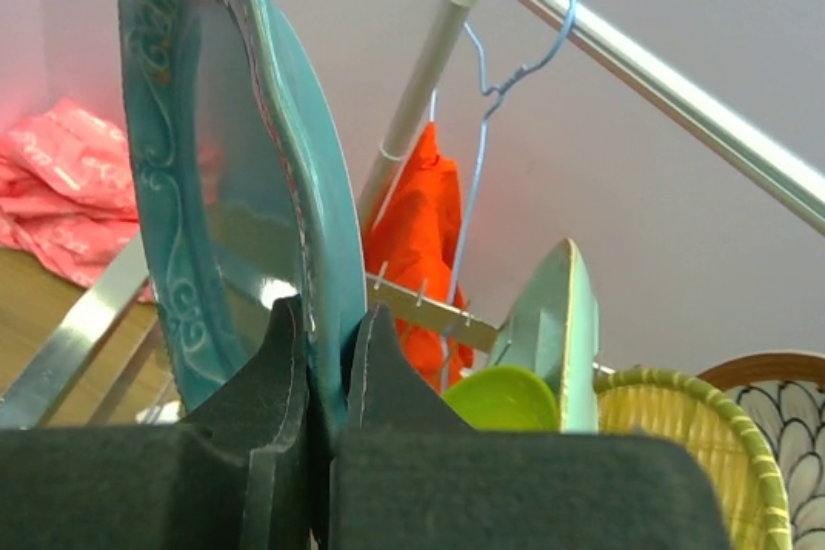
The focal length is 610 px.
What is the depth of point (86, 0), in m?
0.753
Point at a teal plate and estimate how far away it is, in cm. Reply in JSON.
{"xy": [245, 201], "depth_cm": 19.8}
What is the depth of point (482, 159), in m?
0.638
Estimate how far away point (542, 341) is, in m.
0.303
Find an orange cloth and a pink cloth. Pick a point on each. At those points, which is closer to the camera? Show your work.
Orange cloth: at (416, 231), depth: about 50.2 cm
Pink cloth: at (43, 190), depth: about 75.3 cm
Comparison: 50.2 < 75.3
Closer: orange cloth
